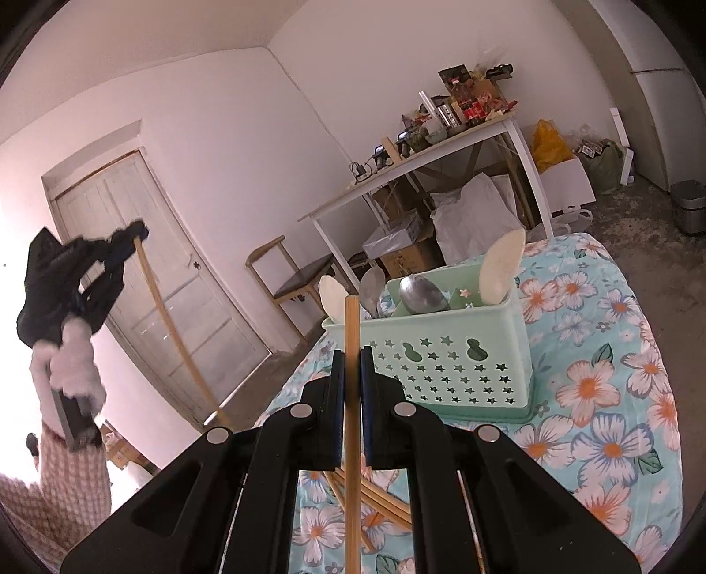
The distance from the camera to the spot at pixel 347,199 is 49.3 in.
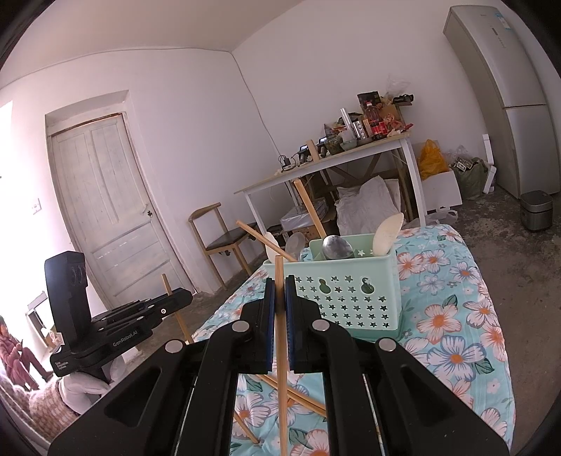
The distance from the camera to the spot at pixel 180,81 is 69.3 in.
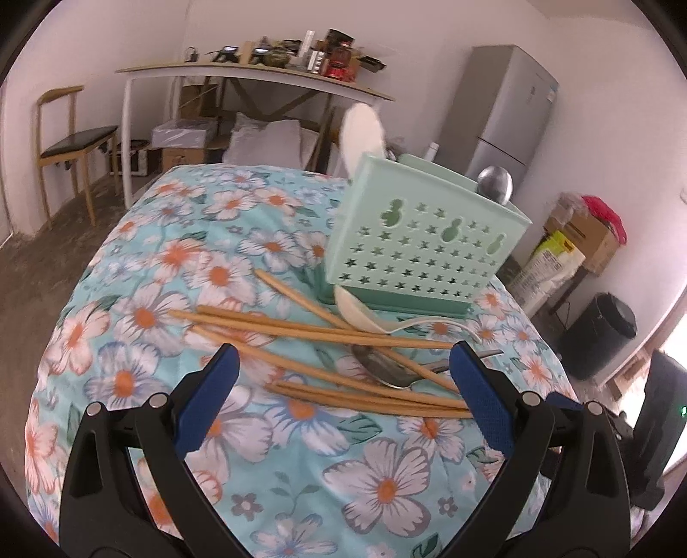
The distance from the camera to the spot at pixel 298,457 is 5.0 in.
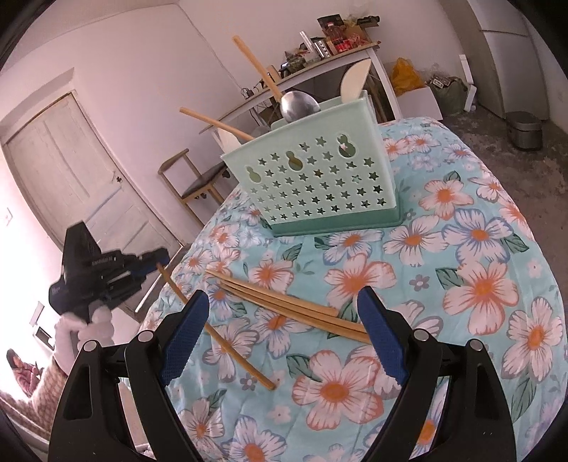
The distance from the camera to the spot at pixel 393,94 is 29.7 in.
